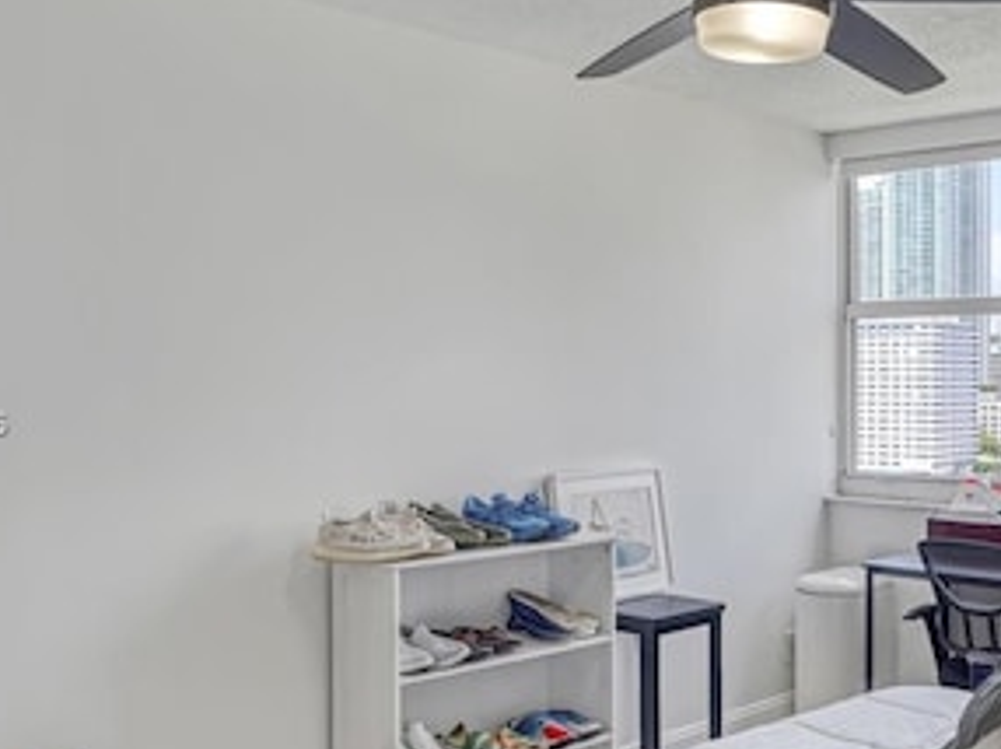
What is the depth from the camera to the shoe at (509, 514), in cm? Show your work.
Edges: (462, 513), (557, 517)
Physical span across the line of sight ≈ 29.2 cm
Apparent span = √((557 − 462)² + (517 − 513)²) = 95 px
Focal length ≈ 1230 px
Distance from the camera = focal length × physical span / apparent span = 1230 × 29.2 / 95 = 378.1 cm
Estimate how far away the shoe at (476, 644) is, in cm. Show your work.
Edges: (429, 627), (522, 645)
Physical span across the line of sight ≈ 28.4 cm
Apparent span = √((522 − 429)² + (645 − 627)²) = 95 px
Distance from the camera = focal length × physical span / apparent span = 1230 × 28.4 / 95 = 367.7 cm
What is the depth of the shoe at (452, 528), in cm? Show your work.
Edges: (408, 505), (504, 546)
Physical span across the line of sight ≈ 30.5 cm
Apparent span = √((504 − 408)² + (546 − 505)²) = 104 px
Distance from the camera = focal length × physical span / apparent span = 1230 × 30.5 / 104 = 360.7 cm
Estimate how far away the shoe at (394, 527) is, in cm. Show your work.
Edges: (315, 552), (453, 539)
Physical span across the line of sight ≈ 37.7 cm
Apparent span = √((453 − 315)² + (552 − 539)²) = 139 px
Distance from the camera = focal length × physical span / apparent span = 1230 × 37.7 / 139 = 333.6 cm
